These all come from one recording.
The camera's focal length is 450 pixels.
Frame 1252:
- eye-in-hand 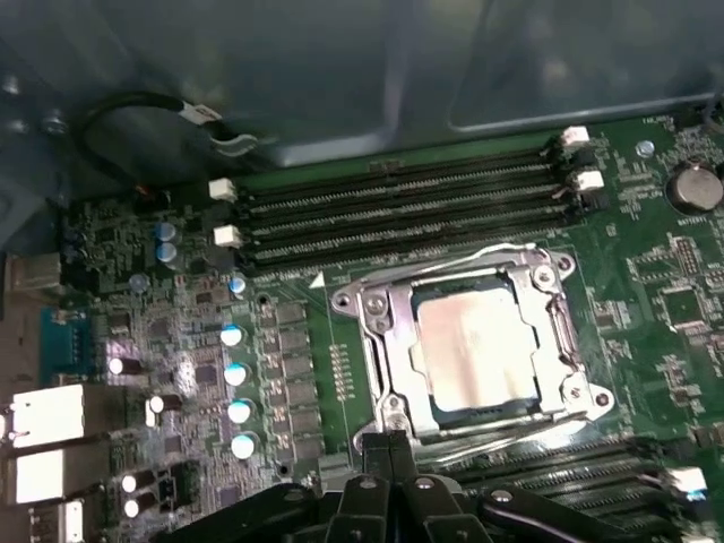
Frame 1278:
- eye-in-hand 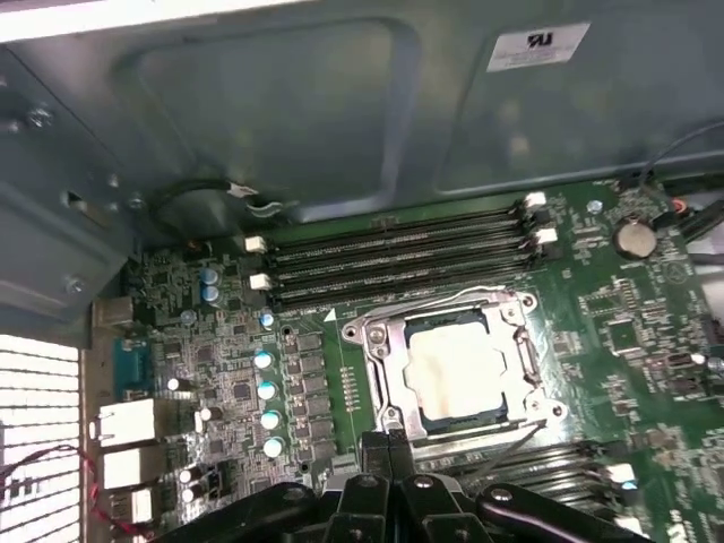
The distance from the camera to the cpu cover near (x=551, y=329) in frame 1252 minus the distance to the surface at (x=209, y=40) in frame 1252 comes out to five centimetres.
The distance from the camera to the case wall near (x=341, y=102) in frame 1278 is sixteen centimetres.
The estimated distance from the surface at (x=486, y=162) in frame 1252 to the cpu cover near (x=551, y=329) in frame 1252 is eight centimetres.
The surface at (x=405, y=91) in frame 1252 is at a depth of seventeen centimetres.
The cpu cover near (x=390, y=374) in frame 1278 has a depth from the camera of twenty-two centimetres.
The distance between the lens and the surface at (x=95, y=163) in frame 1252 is sixteen centimetres.
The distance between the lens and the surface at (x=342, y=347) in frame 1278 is twenty-three centimetres.
